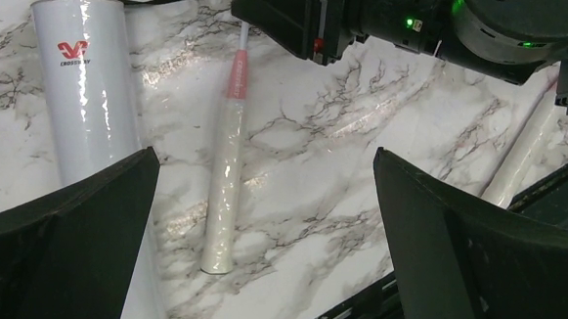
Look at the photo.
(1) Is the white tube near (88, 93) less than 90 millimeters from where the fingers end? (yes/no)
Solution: no
